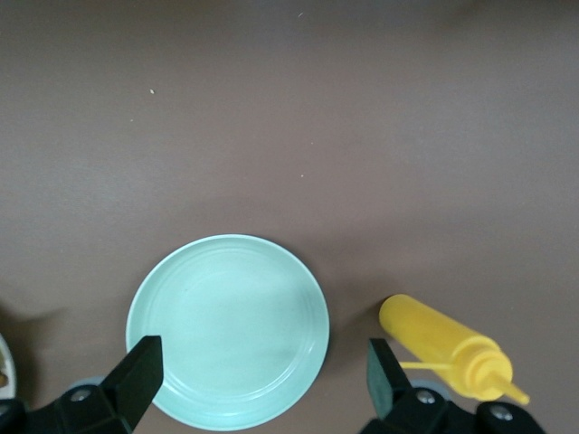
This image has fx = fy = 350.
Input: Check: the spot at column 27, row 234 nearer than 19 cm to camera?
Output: no
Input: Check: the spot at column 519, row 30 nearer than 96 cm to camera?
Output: yes
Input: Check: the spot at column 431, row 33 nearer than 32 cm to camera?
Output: no
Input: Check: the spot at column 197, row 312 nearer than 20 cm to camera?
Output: no
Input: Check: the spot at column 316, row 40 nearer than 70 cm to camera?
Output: yes
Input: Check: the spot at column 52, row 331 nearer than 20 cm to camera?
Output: no
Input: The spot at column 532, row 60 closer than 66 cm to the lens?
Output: yes
